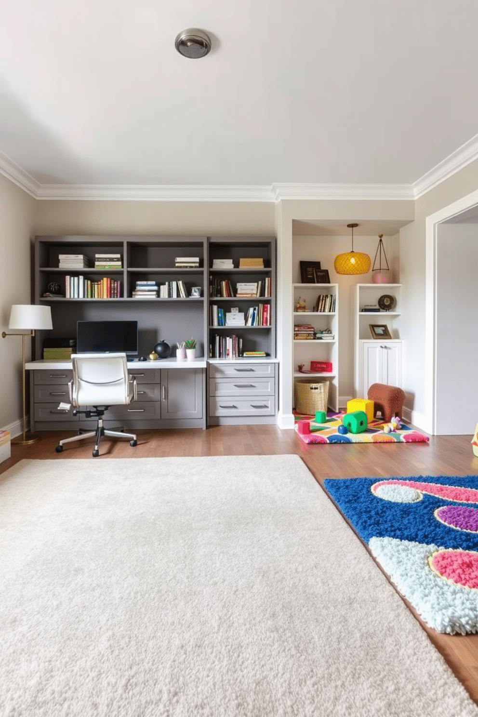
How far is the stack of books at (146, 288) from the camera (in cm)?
473.4
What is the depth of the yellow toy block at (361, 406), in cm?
468.0
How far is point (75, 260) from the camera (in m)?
4.672
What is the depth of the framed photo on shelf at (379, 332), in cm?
546.1
